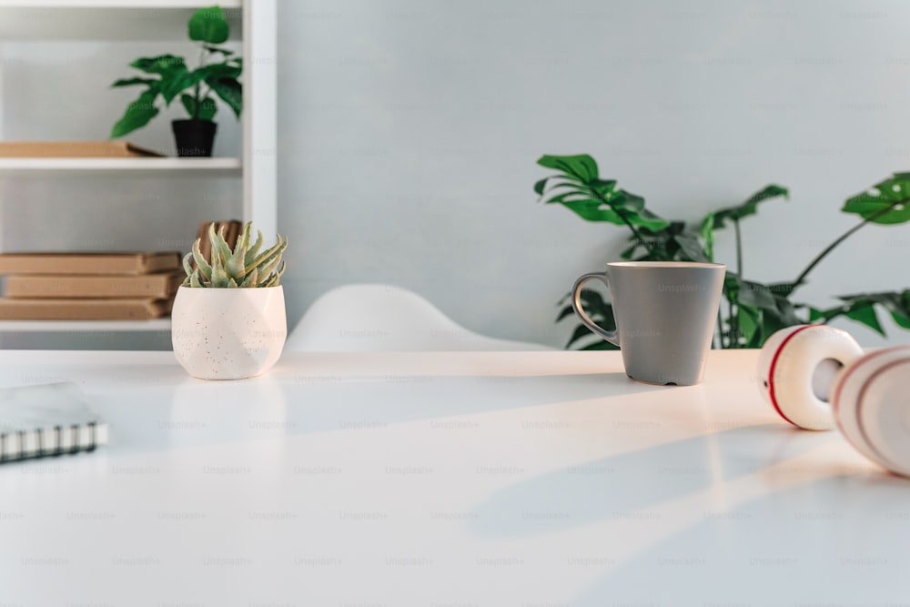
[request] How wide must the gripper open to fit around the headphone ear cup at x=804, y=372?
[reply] about 68 millimetres
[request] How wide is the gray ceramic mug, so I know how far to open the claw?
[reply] about 102 millimetres
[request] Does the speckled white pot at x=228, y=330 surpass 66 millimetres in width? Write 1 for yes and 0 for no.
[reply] 1
